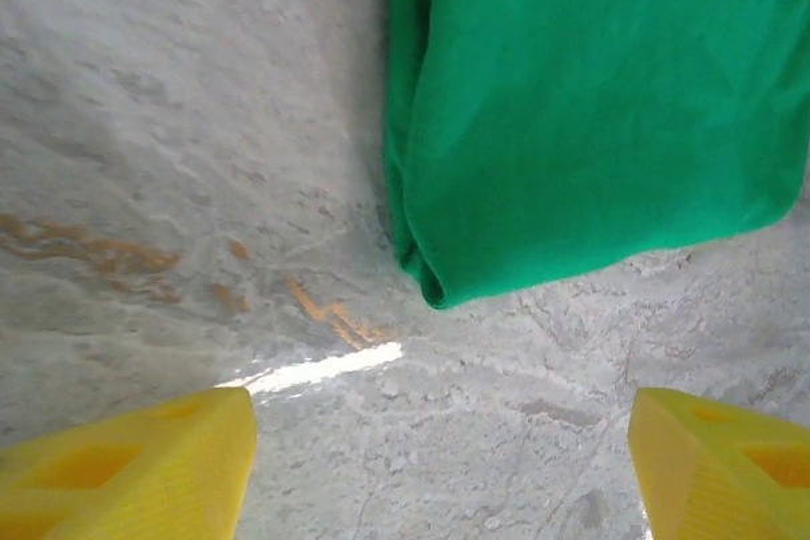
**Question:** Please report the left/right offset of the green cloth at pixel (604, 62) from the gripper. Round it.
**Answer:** That's 0.05 metres to the right.

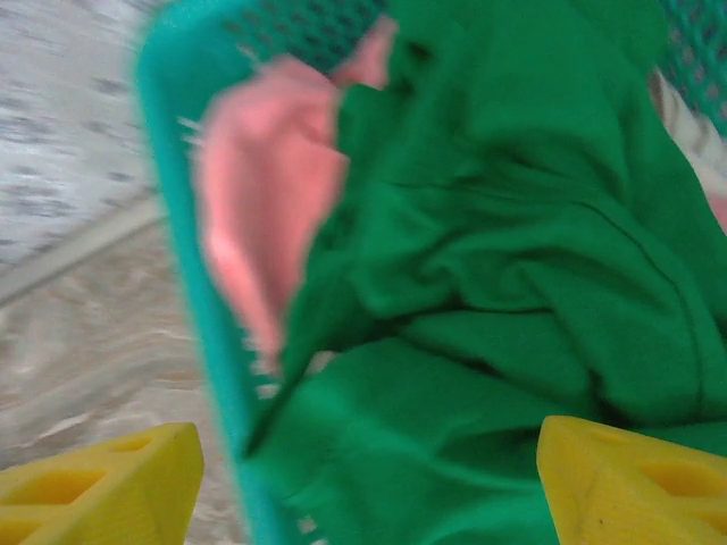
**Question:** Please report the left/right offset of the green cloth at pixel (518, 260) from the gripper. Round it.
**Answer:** That's 0.05 metres to the right.

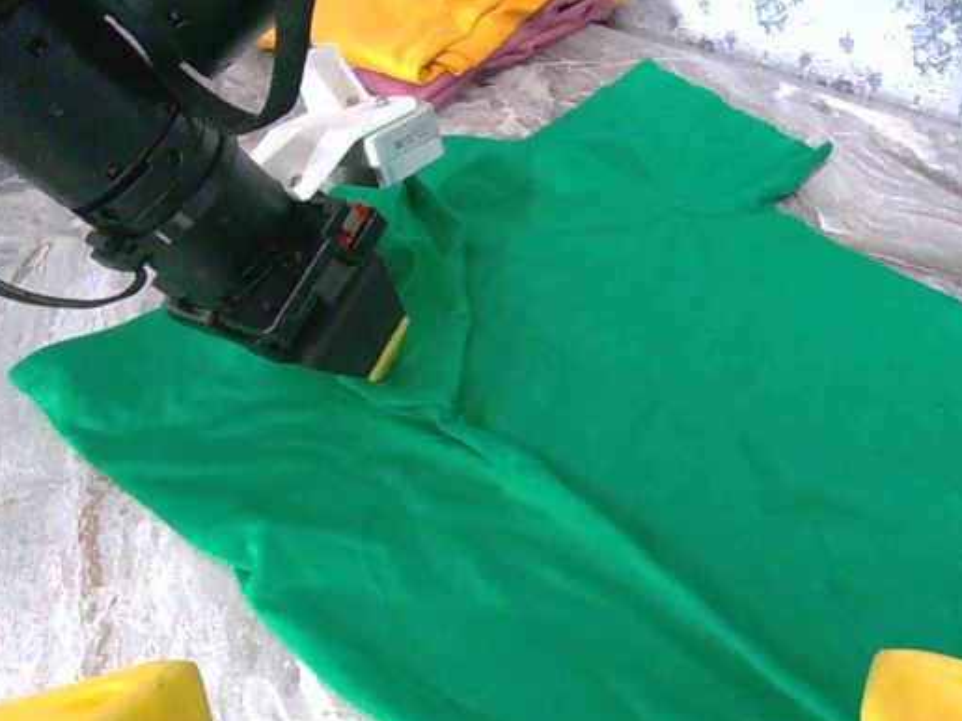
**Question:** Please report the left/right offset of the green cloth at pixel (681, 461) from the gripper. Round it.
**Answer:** That's 0.07 metres to the right.

